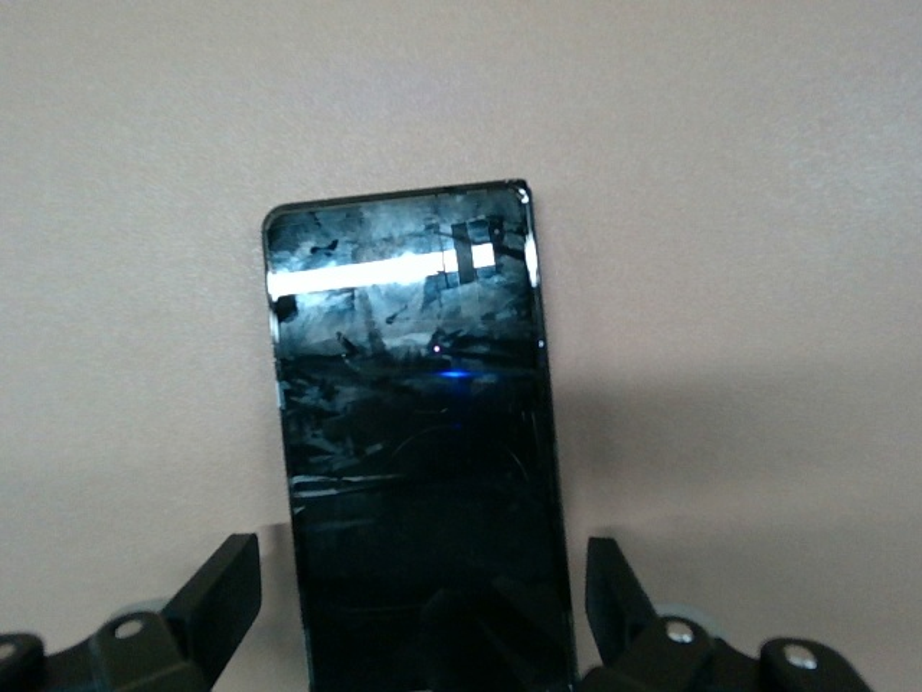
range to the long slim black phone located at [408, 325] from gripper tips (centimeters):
6.9
